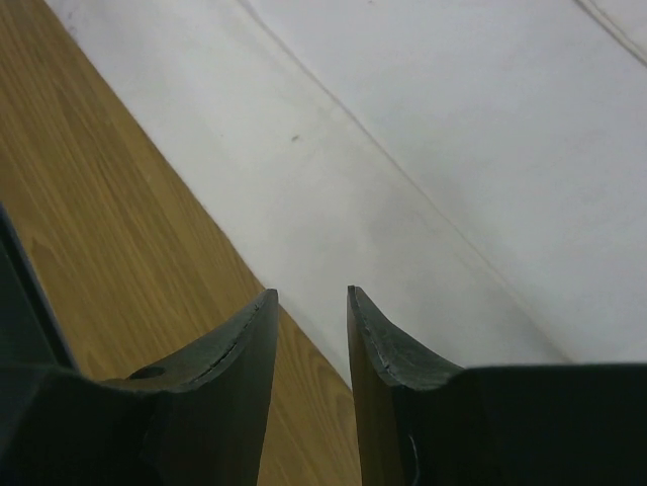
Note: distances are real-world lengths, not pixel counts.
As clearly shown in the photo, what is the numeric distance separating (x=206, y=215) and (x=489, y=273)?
180 mm

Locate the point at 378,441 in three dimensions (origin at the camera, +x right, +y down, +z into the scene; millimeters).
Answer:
(9, 32, 64)

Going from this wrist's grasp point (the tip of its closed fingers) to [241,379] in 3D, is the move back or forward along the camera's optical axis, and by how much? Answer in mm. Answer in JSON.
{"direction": "back", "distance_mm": 66}

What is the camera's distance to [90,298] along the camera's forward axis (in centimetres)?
31.2

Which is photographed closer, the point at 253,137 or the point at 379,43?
the point at 379,43

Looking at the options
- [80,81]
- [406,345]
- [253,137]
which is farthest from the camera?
[80,81]

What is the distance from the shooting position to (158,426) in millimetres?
49

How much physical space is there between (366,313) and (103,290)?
0.267 metres

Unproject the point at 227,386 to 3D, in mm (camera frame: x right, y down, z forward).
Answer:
(-18, 26, 73)

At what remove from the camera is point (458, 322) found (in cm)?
21.4

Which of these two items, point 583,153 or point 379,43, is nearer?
point 583,153

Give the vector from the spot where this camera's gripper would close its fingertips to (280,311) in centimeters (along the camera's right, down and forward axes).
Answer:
(-2.3, 2.2, 10.3)

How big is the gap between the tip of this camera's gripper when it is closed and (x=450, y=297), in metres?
0.098

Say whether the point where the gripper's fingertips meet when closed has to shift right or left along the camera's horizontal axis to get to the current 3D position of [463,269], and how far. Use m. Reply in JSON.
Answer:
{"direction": "right", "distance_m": 0.079}

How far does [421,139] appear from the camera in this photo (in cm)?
21.7

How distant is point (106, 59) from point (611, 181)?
0.334 m

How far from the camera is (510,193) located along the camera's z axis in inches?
7.97

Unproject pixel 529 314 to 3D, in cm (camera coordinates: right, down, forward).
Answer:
(10.4, 3.5, 20.2)

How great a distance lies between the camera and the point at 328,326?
0.788ft

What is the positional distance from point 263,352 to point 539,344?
15.5 centimetres

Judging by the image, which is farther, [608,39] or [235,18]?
[235,18]

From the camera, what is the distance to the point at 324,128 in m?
0.236

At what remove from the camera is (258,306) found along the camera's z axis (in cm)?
12.0

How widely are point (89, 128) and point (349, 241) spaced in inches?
8.92

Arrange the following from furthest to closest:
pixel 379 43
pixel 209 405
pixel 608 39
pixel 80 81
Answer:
pixel 80 81, pixel 379 43, pixel 608 39, pixel 209 405

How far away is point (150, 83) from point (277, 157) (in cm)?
11.6

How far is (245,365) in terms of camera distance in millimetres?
88
